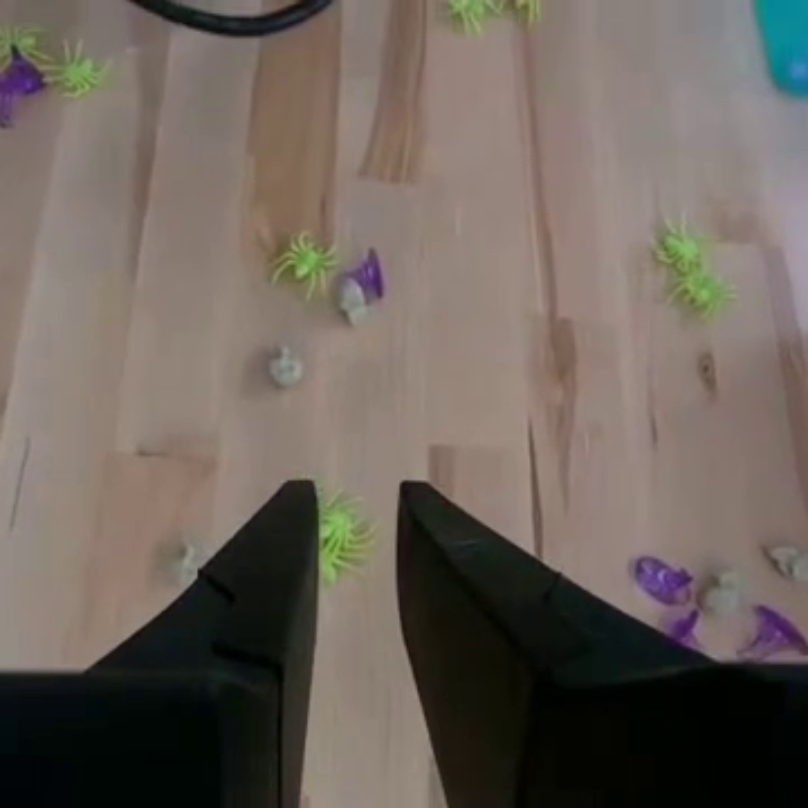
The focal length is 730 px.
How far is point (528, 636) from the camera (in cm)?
6.4
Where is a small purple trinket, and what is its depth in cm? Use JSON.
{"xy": [660, 580], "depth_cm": 29.4}
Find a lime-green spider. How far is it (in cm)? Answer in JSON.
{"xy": [308, 261], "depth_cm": 33.1}
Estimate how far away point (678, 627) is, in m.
0.287
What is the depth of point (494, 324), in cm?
32.7
